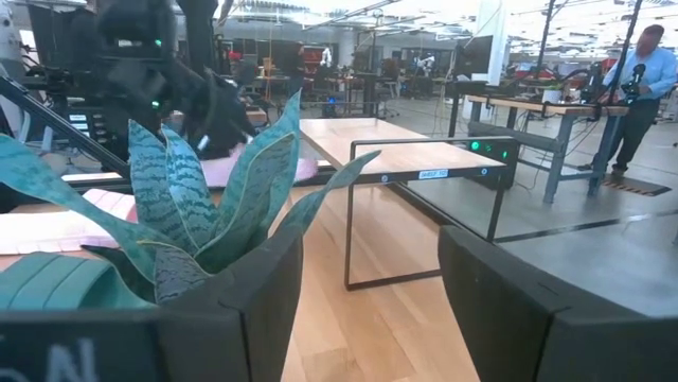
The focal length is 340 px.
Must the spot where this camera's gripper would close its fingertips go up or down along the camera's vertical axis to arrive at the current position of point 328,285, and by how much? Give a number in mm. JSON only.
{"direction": "down", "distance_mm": 97}

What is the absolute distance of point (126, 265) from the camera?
0.187m

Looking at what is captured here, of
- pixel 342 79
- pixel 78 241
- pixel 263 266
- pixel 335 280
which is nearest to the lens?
pixel 263 266

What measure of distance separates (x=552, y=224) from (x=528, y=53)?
73.74 inches

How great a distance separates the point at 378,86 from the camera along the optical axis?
4.063 m

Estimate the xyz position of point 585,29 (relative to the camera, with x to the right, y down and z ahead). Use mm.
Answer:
(2454, -1607, 3384)

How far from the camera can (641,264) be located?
2198 millimetres

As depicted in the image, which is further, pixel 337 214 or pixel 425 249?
pixel 337 214

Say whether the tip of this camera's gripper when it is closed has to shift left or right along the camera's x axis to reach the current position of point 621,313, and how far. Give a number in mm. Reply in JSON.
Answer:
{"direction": "right", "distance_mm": 37}

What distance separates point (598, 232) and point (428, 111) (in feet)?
6.736

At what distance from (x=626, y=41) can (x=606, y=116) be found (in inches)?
27.88

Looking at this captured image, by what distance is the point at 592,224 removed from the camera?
9.029 feet

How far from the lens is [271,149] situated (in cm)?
15.1

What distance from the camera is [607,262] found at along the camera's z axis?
220.5cm

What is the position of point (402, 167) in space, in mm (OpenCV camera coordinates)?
(73, -28, 398)

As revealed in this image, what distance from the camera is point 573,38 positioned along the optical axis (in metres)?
3.438

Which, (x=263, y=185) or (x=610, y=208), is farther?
(x=610, y=208)

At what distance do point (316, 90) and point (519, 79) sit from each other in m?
2.171

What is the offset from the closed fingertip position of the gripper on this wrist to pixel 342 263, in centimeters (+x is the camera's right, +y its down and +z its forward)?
(-0.5, 8.0, 35.7)

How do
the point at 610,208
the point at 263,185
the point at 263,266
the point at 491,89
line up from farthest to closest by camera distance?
1. the point at 491,89
2. the point at 610,208
3. the point at 263,185
4. the point at 263,266

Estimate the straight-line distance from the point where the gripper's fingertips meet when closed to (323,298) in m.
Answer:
0.307

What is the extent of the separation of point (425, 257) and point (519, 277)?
429 millimetres

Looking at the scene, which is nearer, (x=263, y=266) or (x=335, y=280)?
(x=263, y=266)

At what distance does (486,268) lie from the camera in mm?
78

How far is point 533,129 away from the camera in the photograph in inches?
141.91

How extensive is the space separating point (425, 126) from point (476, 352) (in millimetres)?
3930

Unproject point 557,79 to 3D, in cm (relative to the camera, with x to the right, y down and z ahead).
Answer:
(218.6, -111.5, 339.8)
